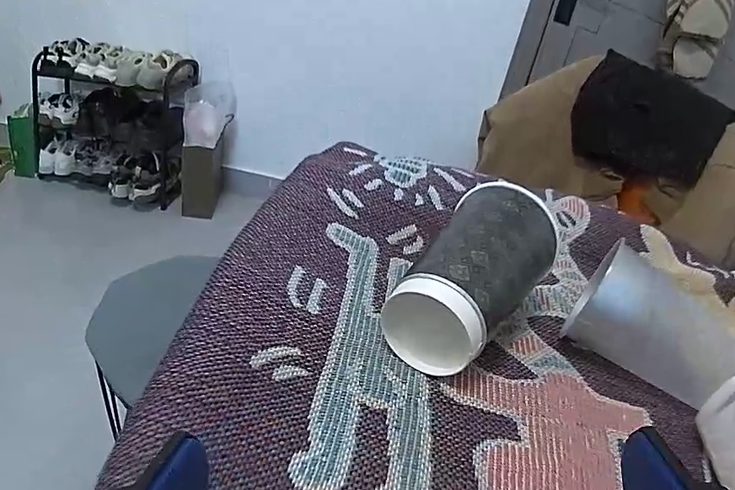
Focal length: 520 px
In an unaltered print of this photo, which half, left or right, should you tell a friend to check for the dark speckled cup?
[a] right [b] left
a
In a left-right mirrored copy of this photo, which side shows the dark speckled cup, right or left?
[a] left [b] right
a
